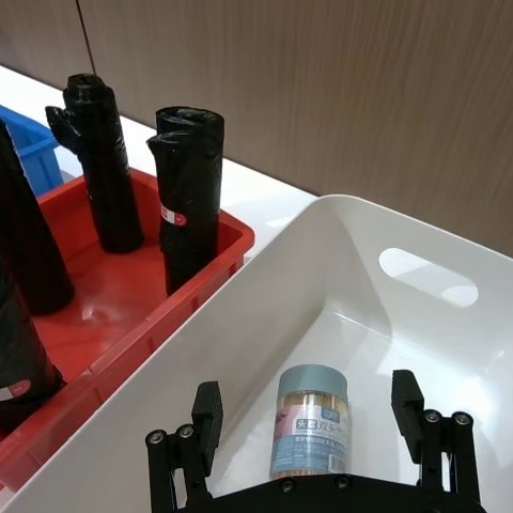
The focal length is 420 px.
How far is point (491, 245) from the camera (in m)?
0.437
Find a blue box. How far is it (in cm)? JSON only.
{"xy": [34, 141], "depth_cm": 44.7}
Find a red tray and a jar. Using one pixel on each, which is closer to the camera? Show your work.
Red tray: at (120, 317), depth ≈ 36.2 cm
Jar: at (312, 414), depth ≈ 26.2 cm
Comparison: 26.2 < 36.2
Answer: jar
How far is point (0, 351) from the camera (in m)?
0.192
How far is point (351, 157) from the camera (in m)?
0.465
